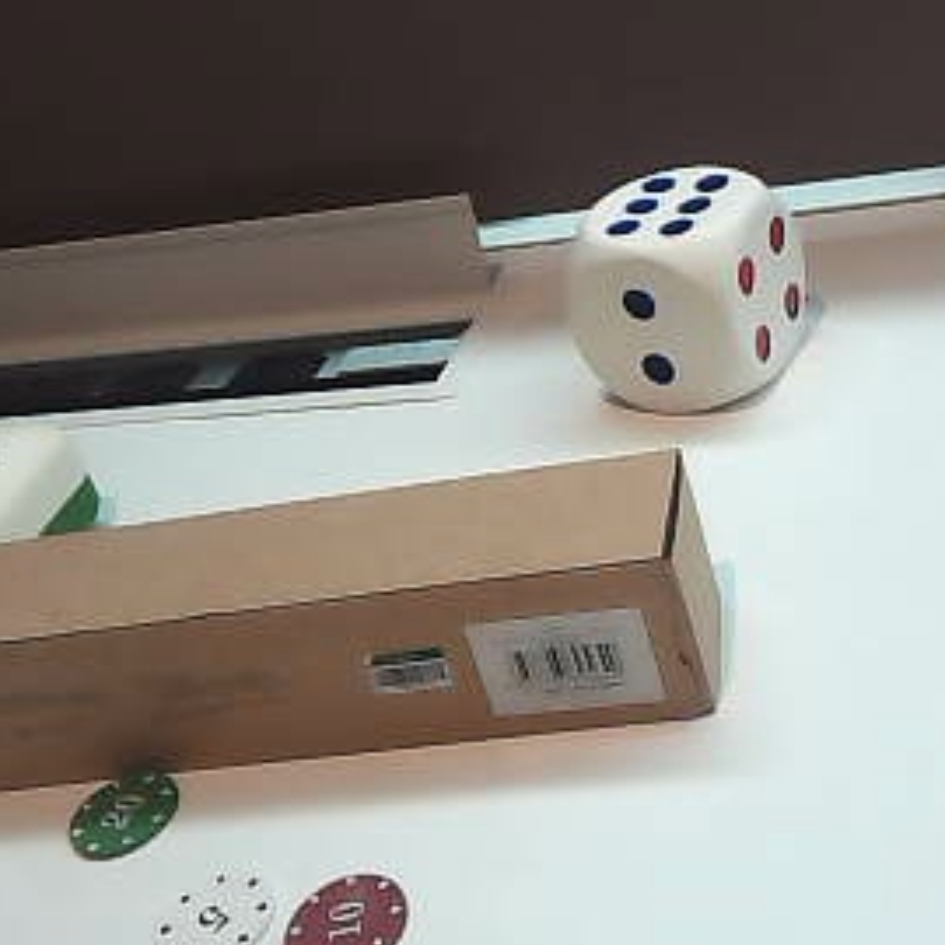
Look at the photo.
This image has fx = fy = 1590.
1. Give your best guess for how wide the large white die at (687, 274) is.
0.10m
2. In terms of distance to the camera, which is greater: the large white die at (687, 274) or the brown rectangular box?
the large white die
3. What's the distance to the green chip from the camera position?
0.56m
